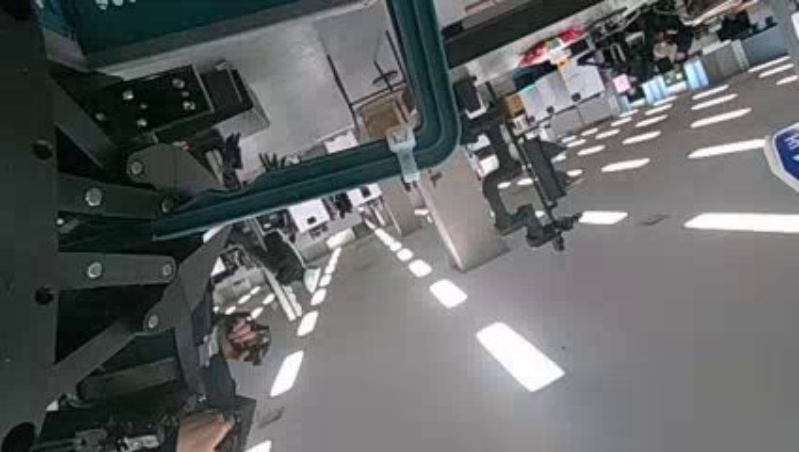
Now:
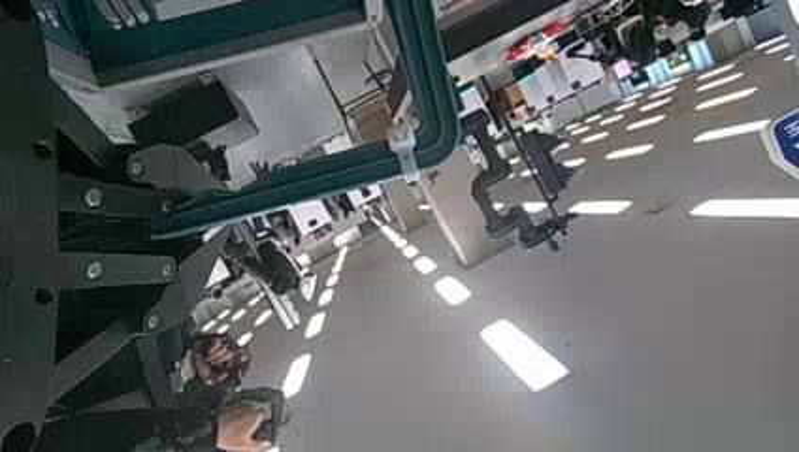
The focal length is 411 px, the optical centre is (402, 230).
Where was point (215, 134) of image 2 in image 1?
[229, 123]
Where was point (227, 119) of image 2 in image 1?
[240, 109]
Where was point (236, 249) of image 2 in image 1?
[244, 238]
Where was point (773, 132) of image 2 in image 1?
[774, 144]
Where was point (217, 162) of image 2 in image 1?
[230, 151]
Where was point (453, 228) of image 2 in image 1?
[450, 232]
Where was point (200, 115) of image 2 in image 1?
[214, 104]
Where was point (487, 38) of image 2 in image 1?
[509, 38]
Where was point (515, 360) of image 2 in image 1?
[511, 362]
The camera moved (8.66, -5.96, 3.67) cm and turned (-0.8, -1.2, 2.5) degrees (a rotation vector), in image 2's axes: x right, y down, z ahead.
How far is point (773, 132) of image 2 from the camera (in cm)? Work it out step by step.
Match in image 1: (774, 144)
Lens distortion: small
Without the rotation = (774, 144) rotated by (0.8, 1.2, -2.5) degrees = (787, 120)
Disparity in x = 787 - 773 = 14 px
Pixels from centre = 787 - 402 = 385 px
Depth = (focal length · move right - pixels from centre · move ahead) / disparity = (411 · 8.66 - 385 · 3.67) / 14 = (3559.26 - 1412.95) / 14 = 2146.31 / 14 = 153.3 cm
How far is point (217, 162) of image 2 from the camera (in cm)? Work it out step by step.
Match in image 1: (230, 151)
Lens distortion: small
Without the rotation = (230, 151) rotated by (0.8, 1.2, -2.5) degrees = (236, 153)
Disparity in x = 236 - 217 = 19 px
Pixels from centre = 236 - 402 = -166 px
Depth = (focal length · move right - pixels from centre · move ahead) / disparity = (411 · 8.66 - (-166) · 3.67) / 19 = (3559.26 - (-609.22)) / 19 = 4168.48 / 19 = 219.4 cm
